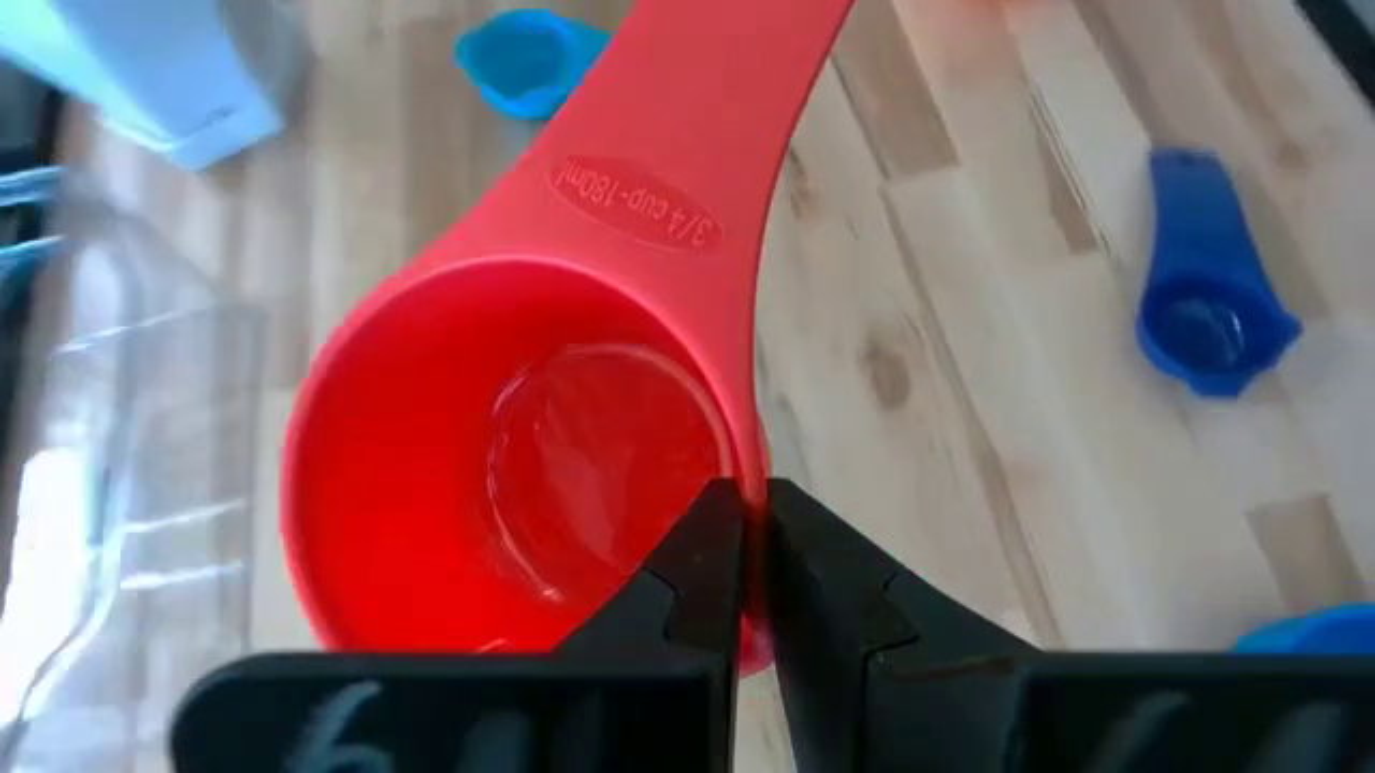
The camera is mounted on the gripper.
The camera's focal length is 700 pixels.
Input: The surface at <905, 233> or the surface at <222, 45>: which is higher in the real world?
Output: The surface at <222, 45>.
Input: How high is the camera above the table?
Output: 309 millimeters.
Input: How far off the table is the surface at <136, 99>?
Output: 60 millimeters.
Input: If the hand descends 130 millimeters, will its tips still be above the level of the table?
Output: Yes.
